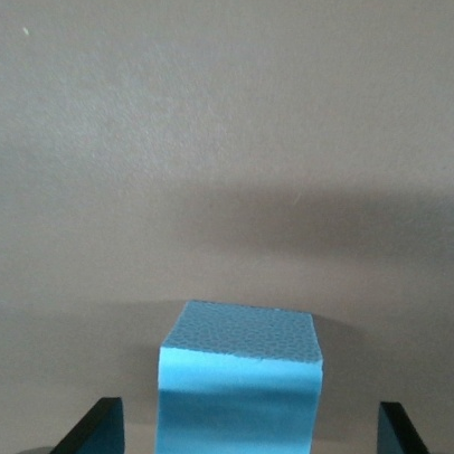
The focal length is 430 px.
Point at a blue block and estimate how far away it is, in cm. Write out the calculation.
Position in the image: (238, 367)
Opposite edges: (159, 398), (315, 411)
Size in pixels = sqrt((315 - 159)^2 + (411 - 398)^2) = 157 px
Physical size: about 5.3 cm
Distance = focal length * physical size / size in pixels = 430 * 5.3 / 157 = 14.5 cm
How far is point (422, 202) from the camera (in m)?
0.196
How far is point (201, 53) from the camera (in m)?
0.182
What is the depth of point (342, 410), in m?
0.212
